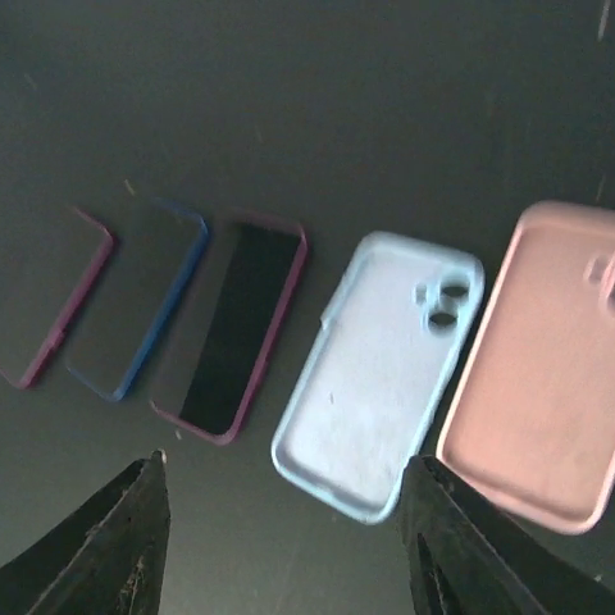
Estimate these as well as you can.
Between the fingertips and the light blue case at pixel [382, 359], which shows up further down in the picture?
the fingertips
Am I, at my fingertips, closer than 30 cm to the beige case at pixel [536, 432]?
yes
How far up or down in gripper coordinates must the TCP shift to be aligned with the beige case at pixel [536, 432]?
9.2 cm down
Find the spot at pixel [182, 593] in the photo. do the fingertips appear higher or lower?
higher
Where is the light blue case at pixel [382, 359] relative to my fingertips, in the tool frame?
5.9 cm to the right, 8.2 cm down and 17.9 cm forward
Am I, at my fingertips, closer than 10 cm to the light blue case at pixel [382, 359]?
no
